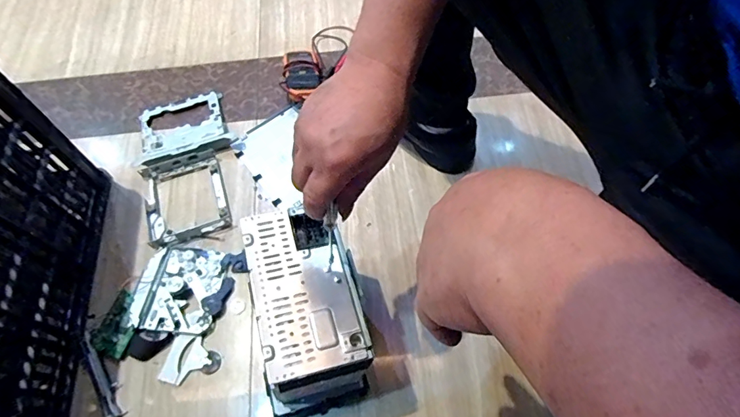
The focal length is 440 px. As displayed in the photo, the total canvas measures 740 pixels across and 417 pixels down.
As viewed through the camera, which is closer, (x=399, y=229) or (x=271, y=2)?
(x=399, y=229)

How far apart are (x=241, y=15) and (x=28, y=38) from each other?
1.491 feet

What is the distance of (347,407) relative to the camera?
584 mm

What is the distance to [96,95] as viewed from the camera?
33.73 inches

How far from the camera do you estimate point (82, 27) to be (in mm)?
964

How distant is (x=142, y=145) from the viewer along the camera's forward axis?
0.787m

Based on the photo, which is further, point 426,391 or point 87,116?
point 87,116

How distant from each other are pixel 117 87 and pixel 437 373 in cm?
78.5

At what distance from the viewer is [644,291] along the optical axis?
120 millimetres

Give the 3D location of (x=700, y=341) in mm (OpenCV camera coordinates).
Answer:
(79, 32, 106)

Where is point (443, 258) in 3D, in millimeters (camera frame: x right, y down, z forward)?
(32, 21, 189)

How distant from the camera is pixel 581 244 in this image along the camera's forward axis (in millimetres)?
136

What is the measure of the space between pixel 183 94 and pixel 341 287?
1.870ft

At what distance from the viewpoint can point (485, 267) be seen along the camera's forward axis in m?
0.156

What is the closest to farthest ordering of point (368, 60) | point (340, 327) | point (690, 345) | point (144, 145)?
point (690, 345) < point (368, 60) < point (340, 327) < point (144, 145)

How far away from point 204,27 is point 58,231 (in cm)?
52.0

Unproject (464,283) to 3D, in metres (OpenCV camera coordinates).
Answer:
(0.036, 0.029, 0.170)

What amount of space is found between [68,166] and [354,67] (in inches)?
21.79

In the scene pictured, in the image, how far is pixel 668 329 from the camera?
0.363 ft

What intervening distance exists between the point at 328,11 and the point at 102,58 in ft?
1.546

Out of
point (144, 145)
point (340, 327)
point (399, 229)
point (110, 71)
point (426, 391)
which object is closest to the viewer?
point (340, 327)

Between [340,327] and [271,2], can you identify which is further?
[271,2]

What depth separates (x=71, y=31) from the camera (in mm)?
954
